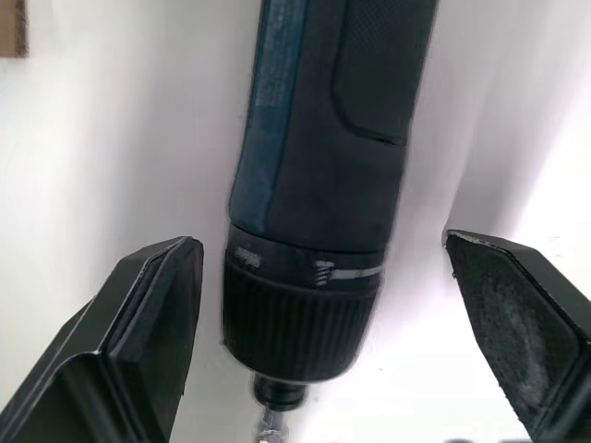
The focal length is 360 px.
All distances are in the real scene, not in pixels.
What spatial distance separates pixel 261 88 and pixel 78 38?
7.4cm

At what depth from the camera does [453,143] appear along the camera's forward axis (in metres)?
0.104

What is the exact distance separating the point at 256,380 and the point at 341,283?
39mm

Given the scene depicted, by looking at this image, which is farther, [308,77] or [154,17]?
[154,17]

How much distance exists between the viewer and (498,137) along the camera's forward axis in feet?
0.337

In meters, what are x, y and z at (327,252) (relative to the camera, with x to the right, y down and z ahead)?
(0.007, 0.007, 0.076)

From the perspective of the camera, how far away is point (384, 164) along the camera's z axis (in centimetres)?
7.7

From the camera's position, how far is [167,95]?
0.108 m

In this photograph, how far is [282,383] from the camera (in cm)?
8.8

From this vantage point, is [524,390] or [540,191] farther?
[540,191]

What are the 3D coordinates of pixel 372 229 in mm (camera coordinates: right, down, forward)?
(17, 2, 79)

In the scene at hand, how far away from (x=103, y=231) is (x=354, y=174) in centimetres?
9.2

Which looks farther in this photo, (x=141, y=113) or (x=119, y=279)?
(x=141, y=113)

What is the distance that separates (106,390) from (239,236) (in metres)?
0.038

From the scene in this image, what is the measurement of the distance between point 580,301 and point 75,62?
0.143 metres

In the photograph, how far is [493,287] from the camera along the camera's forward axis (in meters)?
0.077

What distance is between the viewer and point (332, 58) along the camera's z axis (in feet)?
0.226

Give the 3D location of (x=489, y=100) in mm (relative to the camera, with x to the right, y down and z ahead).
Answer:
(55, -33, 101)

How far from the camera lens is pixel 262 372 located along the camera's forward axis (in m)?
0.086

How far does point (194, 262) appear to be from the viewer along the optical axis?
90 mm

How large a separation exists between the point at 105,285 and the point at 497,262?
79 mm
